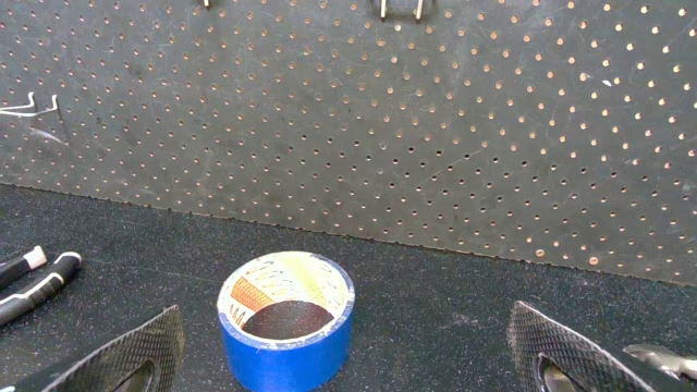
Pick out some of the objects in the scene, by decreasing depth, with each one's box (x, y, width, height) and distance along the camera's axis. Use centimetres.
black pliers handle: [0, 246, 82, 81]; 30.2 cm
silver metal tool: [623, 344, 74, 36]; 25.8 cm
blue tape roll: [218, 252, 137, 139]; 21.5 cm

